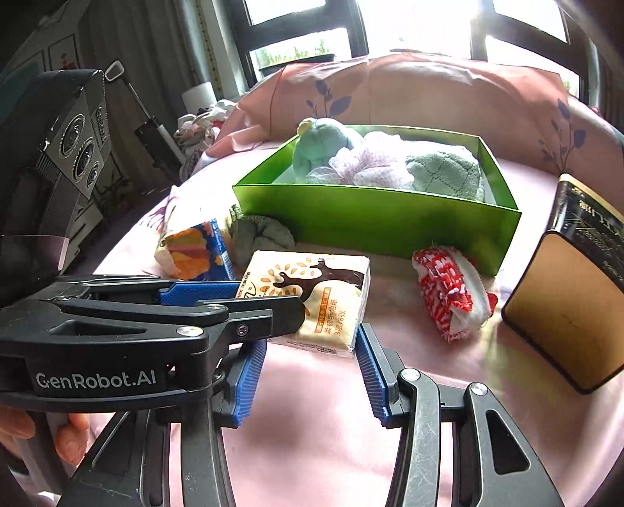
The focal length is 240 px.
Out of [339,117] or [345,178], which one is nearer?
[345,178]

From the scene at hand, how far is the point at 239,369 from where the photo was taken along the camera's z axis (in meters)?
0.080

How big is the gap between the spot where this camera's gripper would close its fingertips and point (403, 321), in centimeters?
7.7

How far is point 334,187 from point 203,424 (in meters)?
0.178

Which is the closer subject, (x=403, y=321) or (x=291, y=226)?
(x=403, y=321)

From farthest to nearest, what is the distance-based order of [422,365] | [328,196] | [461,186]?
[461,186] > [328,196] > [422,365]

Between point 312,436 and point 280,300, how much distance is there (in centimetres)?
9.2

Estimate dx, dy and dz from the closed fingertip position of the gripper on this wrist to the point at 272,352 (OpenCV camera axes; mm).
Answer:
(-29, 27, 41)

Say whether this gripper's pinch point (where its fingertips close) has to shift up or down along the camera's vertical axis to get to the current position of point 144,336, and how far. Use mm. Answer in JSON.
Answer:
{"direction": "up", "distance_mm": 20}

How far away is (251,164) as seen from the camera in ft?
1.485

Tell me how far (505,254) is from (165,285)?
24.7 cm

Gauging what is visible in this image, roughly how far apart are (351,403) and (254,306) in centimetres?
9.3

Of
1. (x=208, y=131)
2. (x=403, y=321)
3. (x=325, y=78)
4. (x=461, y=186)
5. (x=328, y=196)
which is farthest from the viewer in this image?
(x=208, y=131)

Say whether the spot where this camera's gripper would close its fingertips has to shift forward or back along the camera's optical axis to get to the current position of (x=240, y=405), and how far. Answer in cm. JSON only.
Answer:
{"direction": "back", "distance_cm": 6.2}

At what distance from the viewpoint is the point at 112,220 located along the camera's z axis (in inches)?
60.85

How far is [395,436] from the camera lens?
0.110 m

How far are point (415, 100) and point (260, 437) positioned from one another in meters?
0.590

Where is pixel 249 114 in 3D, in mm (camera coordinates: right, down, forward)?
(-166, -416, 548)

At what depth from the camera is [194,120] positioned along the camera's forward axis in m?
0.579

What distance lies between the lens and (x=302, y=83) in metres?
0.476

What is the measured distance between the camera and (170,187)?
171.3cm

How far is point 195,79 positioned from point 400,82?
112.5 centimetres

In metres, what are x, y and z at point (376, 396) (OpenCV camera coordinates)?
(0.024, 0.046, 0.074)

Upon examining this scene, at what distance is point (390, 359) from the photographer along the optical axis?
0.086m

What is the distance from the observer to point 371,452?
0.349ft

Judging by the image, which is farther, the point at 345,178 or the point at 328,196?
the point at 345,178

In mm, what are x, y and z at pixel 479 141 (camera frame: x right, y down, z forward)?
(229, -170, 234)
